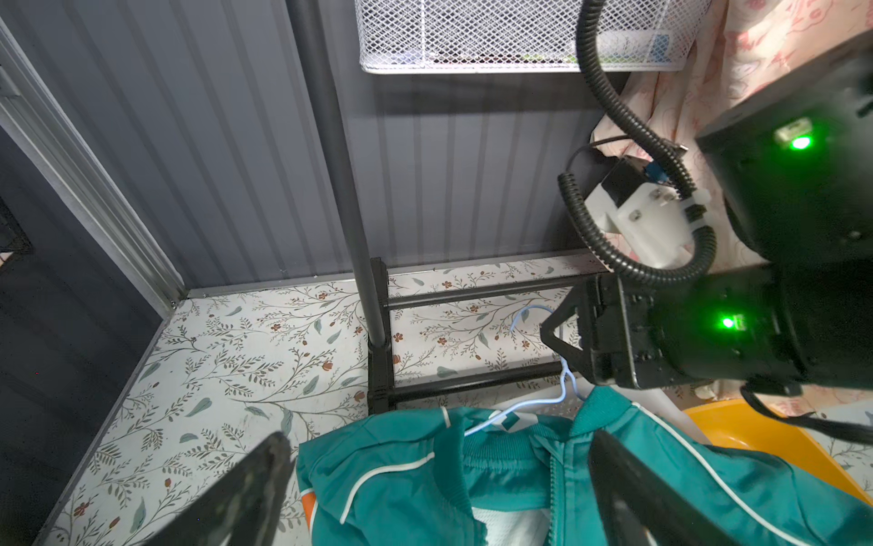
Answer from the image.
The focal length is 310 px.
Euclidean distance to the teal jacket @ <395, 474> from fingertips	6.8 inches.
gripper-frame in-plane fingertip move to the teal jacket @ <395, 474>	1.2 inches to the left and 5.9 inches down.
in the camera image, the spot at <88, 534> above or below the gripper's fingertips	Below.
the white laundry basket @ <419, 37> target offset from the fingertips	0.7 inches to the left, 5.8 inches up and 12.5 inches forward.
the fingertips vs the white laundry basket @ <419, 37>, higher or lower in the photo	Lower.
